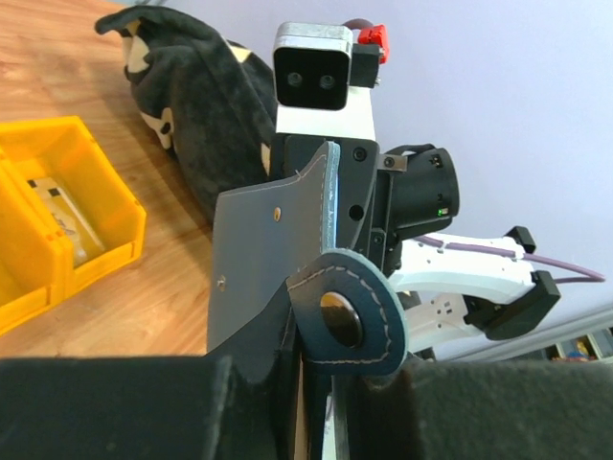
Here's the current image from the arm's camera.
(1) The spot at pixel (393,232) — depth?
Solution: The camera is separated from the spot at pixel (393,232) by 32.5 centimetres.
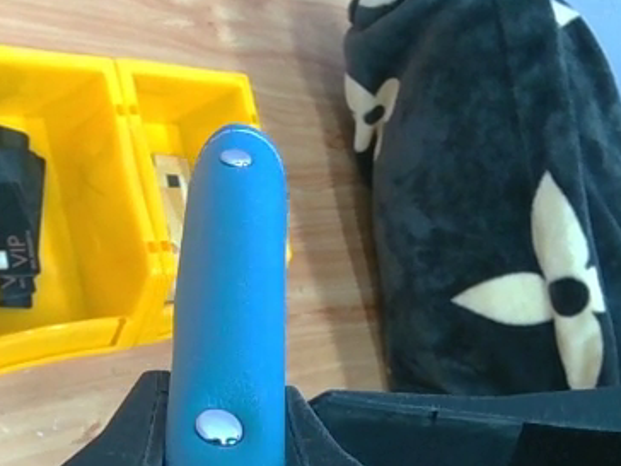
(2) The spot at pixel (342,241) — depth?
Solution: The camera is separated from the spot at pixel (342,241) by 71.8 centimetres.
